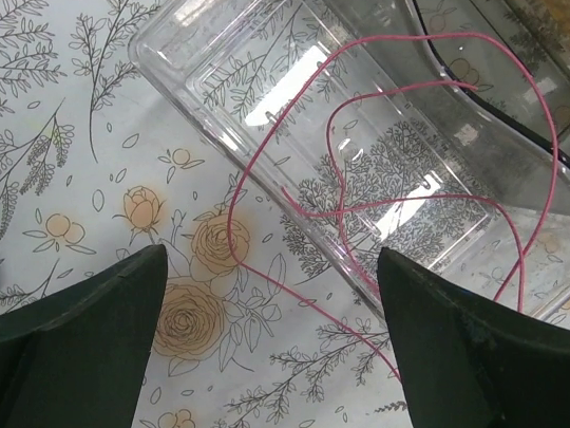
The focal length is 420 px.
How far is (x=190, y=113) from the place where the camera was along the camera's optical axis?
0.188 meters

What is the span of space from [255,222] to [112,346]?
10.4 centimetres

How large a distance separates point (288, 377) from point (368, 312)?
5.1 centimetres

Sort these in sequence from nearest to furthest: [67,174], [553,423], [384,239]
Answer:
[553,423] < [67,174] < [384,239]

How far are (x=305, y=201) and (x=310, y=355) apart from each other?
76mm

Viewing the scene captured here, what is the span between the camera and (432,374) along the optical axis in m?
0.099

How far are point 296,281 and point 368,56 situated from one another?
0.369ft

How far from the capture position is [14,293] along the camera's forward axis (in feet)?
0.610

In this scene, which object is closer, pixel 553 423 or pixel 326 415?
pixel 553 423

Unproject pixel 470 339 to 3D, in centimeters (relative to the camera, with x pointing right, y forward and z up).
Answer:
(3.6, 8.1, -2.4)

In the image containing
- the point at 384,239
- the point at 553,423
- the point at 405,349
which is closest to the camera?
the point at 553,423

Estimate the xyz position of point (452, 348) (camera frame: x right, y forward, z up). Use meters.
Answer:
(0.035, 0.088, -0.028)

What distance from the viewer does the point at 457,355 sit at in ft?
0.282

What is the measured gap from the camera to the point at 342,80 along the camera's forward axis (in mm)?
194

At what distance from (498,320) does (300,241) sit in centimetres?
12.1

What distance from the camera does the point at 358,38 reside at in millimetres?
193

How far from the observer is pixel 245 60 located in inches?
7.40

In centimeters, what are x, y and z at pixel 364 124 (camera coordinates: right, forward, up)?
(3.8, 19.8, 4.3)

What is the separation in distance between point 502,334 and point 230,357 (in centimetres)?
15.1

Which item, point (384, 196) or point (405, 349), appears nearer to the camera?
point (405, 349)

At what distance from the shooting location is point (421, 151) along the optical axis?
0.664 ft

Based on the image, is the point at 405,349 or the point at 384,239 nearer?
the point at 405,349

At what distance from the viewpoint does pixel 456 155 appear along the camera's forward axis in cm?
20.4
